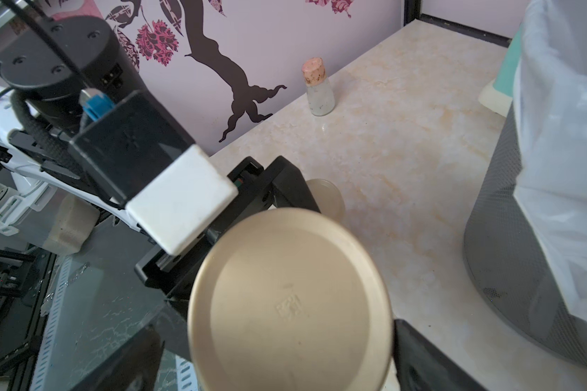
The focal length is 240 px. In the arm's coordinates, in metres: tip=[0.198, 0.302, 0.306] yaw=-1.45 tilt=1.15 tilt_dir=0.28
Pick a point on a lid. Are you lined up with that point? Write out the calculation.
Lid: pixel (288, 313)
Going straight down, the gripper lands at: (276, 336)
Gap right in the picture ≈ 0.006 m
Gap up in the picture ≈ 0.007 m
Picture right, in the arm's axes = (cos(yaw), sin(yaw)) = (cos(-1.45), sin(-1.45)) = (0.121, -0.993)
Picture up, in the arm's axes = (-sin(yaw), cos(yaw)) = (0.993, 0.121)
Move = gap right * picture right + gap up * picture up = 0.006 * (0.121, -0.993) + 0.007 * (0.993, 0.121) = (0.008, -0.005) m
New position = tip + move = (0.198, 0.302) + (0.008, -0.005) = (0.206, 0.297) m
Length of the move = sqrt(0.008^2 + (-0.005)^2) = 0.009 m
Lined up (within 0.02 m)? 0.009 < 0.02, so yes
